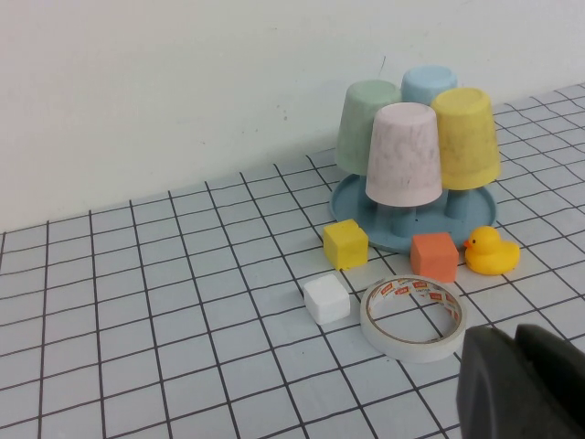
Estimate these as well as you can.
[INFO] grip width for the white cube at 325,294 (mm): 38
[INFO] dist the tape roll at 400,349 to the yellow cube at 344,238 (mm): 129
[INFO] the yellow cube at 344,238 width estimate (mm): 45
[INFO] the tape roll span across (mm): 89
